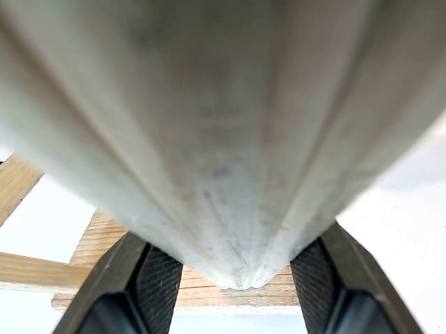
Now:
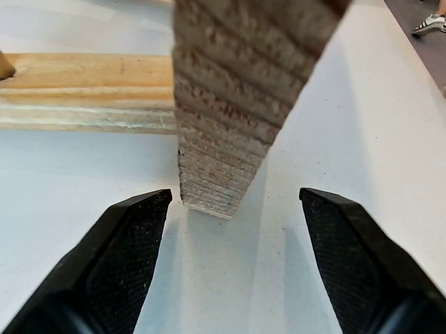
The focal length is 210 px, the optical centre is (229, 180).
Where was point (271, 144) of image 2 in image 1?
moved
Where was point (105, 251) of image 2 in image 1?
on the gripper
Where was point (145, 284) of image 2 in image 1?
on the gripper
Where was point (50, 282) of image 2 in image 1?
on the gripper
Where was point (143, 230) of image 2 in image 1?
on the gripper
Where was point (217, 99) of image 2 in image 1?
moved
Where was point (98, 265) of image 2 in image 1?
on the gripper
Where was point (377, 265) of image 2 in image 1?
on the gripper
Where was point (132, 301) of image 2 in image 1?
on the gripper
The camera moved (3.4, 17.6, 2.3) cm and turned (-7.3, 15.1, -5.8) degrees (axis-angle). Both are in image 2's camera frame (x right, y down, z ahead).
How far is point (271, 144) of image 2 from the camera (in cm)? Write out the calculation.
In image 1: it moved, so can't triangulate
Estimated depth ≈ 5.6 cm
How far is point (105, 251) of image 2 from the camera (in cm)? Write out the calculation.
In image 1: it moves with the camera, so can't triangulate
Estimated depth ≈ 5.6 cm
